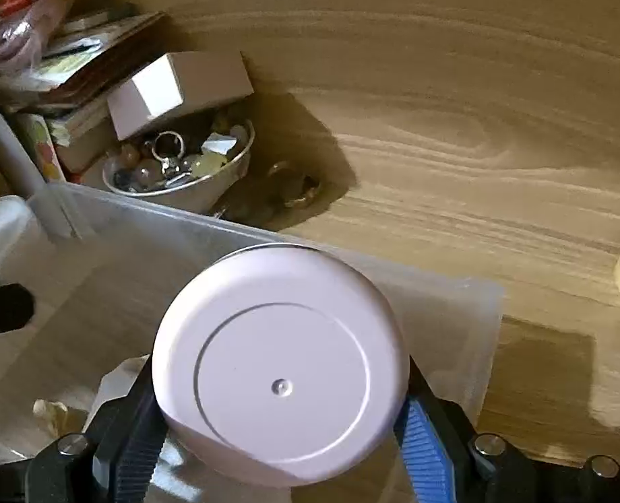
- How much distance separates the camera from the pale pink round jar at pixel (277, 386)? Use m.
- 0.089 m
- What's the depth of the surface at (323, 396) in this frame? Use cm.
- 8.9 cm
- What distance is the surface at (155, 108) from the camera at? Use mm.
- 228 mm
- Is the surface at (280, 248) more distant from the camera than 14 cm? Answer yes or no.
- no
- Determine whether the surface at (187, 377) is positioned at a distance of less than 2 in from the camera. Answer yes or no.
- no
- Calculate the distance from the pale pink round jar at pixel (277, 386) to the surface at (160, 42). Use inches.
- 11.2 in
